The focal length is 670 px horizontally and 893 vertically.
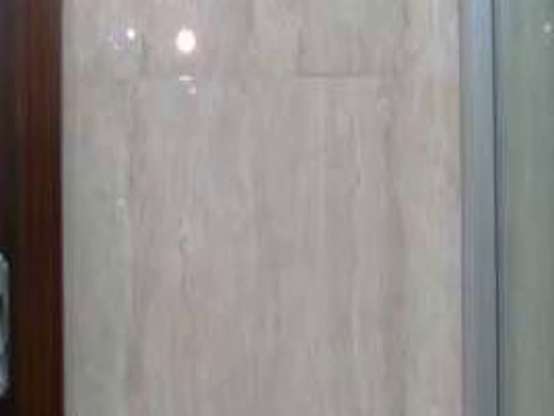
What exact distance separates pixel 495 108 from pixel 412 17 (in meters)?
0.13

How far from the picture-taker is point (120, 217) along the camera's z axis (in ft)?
2.66

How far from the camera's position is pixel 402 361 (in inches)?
32.96

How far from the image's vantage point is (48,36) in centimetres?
79.2

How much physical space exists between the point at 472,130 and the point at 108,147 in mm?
448

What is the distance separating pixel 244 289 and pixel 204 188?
106 mm

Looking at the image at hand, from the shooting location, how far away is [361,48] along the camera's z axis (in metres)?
0.84

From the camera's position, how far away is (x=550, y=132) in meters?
0.81

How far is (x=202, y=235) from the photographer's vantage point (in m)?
0.82

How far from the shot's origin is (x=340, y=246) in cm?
83.5

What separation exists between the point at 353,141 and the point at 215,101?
0.575ft

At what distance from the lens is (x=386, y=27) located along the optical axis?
0.85 metres

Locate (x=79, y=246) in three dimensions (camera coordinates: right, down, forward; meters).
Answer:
(-0.246, 0.035, 0.804)

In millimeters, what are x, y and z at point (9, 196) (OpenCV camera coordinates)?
(-373, -13, 889)

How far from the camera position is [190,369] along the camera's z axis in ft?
2.67

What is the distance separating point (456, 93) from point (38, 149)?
520mm

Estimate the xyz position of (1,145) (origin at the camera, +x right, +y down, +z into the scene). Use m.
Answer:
(-0.385, -0.067, 0.890)

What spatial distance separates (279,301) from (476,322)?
0.24 m
